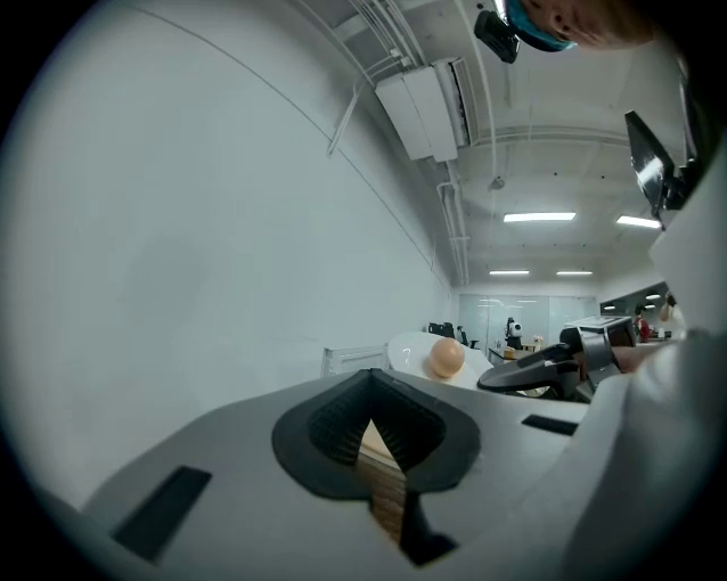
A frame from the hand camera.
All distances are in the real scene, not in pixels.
Input: How far from the spot at pixel (x=446, y=245) is the spot at pixel (x=295, y=259)? Use a full sentence.
Output: The vector from the spot at pixel (x=295, y=259) to the spot at pixel (x=446, y=245) has a length of 4.21 metres.
Input: How far from the spot at pixel (x=514, y=188) is the spot at pixel (x=280, y=156)? Use a full sentence.
Output: The vector from the spot at pixel (x=280, y=156) to the spot at pixel (x=514, y=188) has a length of 3.79 metres.
Input: How far from the spot at pixel (x=310, y=277) is the spot at pixel (x=505, y=301)? Use a full sentence.
Output: The vector from the spot at pixel (x=505, y=301) to the spot at pixel (x=310, y=277) has a length of 6.07 metres.
Input: Farther one, the spot at pixel (x=514, y=188) or the spot at pixel (x=280, y=156)? Use a full sentence.
Output: Of the spot at pixel (x=514, y=188) and the spot at pixel (x=280, y=156), the one farther from the camera is the spot at pixel (x=514, y=188).
Input: Say the depth of the spot at pixel (x=414, y=253). Use a full sentence.
Output: The camera sees the spot at pixel (x=414, y=253) at a depth of 2.19 metres.
Input: Who's closer to the camera, the spot at pixel (x=295, y=259) or the spot at pixel (x=446, y=245)? Use a full sentence.
Output: Of the spot at pixel (x=295, y=259) and the spot at pixel (x=446, y=245), the lower depth value goes to the spot at pixel (x=295, y=259).
Input: For this image, determine the depth of the spot at pixel (x=505, y=301). Use a full sentence.
Output: The z-distance from the camera to the spot at pixel (x=505, y=301) is 4.54 metres.
Input: How far is the spot at pixel (x=310, y=277) from me, looking through this camera? Use a full sentence.
Output: The spot at pixel (x=310, y=277) appears at a camera distance of 0.85 metres.
